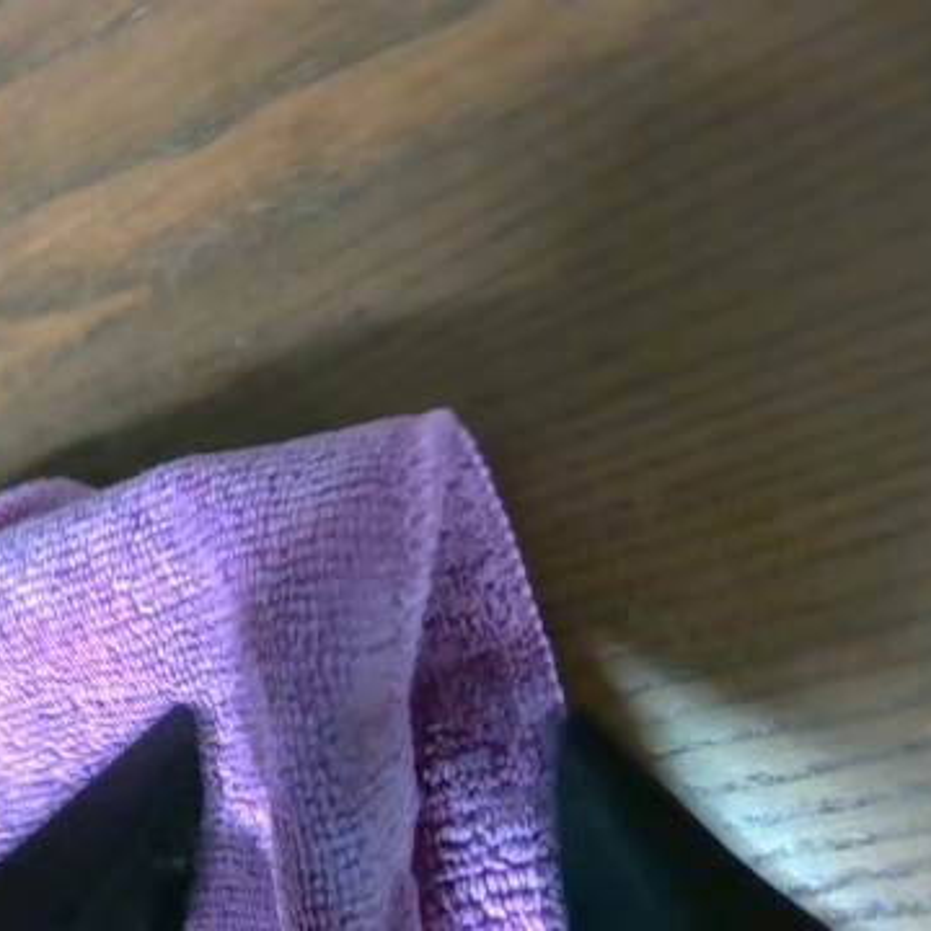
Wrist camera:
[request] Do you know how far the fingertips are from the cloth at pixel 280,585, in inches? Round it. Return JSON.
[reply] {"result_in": 1}
